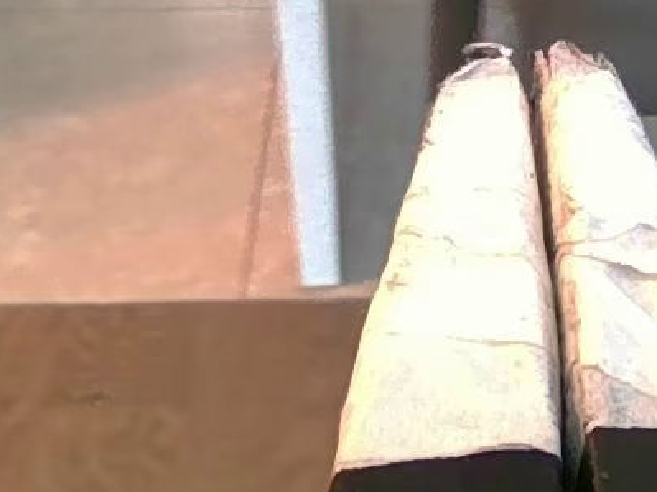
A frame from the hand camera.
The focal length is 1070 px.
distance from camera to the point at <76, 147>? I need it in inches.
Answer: 54.3 inches.
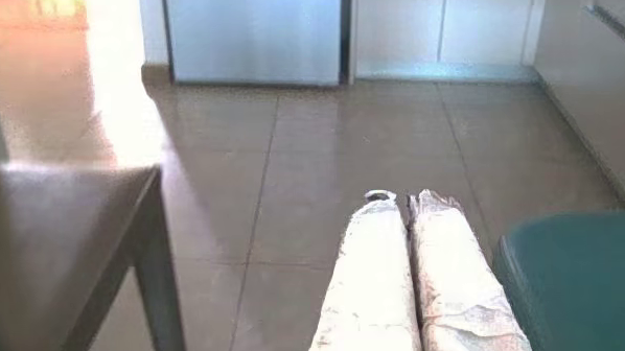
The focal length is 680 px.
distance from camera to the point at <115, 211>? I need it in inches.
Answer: 28.4 inches.
